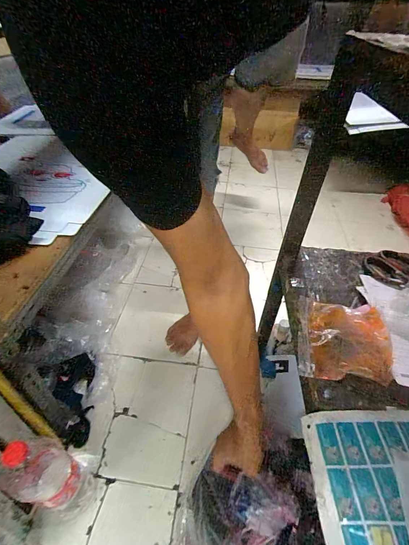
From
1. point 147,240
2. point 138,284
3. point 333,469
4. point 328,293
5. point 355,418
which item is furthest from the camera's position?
point 147,240

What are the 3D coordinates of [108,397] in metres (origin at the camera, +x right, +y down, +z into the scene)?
(-0.263, 0.342, 0.798)

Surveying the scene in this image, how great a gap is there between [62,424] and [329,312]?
2.251ft

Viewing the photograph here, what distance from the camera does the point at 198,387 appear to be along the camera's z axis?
828 mm

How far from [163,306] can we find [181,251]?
0.749 metres

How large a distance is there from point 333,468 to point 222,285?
0.727ft

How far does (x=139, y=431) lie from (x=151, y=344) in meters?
0.248

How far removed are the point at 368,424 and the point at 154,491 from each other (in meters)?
0.539

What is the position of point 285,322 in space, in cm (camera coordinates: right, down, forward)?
(20.2, 12.5, 72.0)

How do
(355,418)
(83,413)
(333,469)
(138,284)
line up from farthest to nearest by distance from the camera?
(138,284)
(83,413)
(355,418)
(333,469)

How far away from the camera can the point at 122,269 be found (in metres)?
1.124

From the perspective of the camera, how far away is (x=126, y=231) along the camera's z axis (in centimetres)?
124.4

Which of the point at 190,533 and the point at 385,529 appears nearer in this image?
the point at 385,529

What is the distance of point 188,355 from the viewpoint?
0.898 metres

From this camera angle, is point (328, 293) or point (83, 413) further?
point (83, 413)

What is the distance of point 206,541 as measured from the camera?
48.5 centimetres

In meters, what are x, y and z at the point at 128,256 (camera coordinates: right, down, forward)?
(-0.315, -0.066, 1.182)

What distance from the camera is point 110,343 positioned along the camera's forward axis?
0.893 metres

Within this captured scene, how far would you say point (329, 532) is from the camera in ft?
0.890

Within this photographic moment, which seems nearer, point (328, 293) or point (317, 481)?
point (317, 481)

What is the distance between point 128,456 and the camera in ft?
2.312

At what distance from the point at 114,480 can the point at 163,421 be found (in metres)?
0.159

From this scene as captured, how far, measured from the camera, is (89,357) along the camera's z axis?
841 mm
